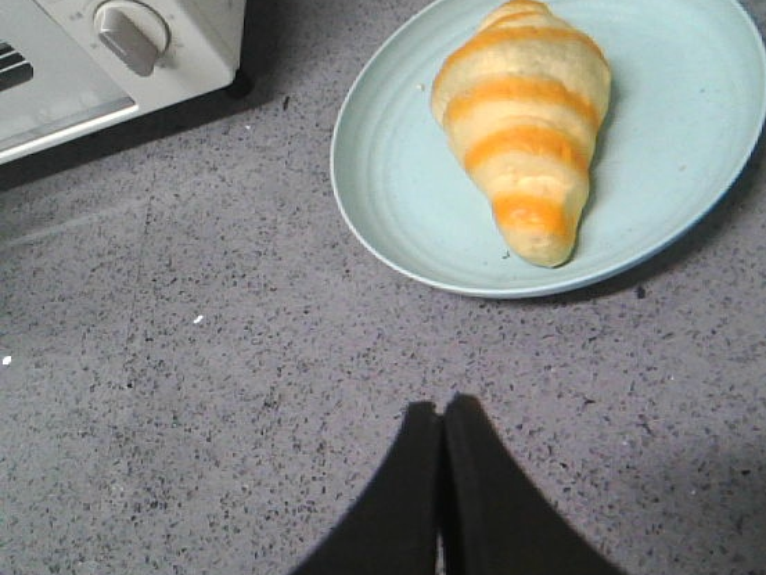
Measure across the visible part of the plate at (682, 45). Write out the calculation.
True size ≈ 19.5 cm
Edge pixels: (349, 225), (753, 23)
Size in the image = √((753 − 349)² + (225 − 23)²) = 452 px
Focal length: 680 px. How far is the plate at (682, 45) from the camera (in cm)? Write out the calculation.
Distance from the camera = focal length × true size ÷ size in the image = 680 × 19.5 ÷ 452 = 29.3 cm
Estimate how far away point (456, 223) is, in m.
0.318
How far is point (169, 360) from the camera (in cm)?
33.4
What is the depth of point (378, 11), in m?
0.430
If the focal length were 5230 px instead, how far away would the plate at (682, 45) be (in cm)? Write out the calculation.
Distance from the camera = focal length × true size ÷ size in the image = 5230 × 19.5 ÷ 452 = 225.6 cm
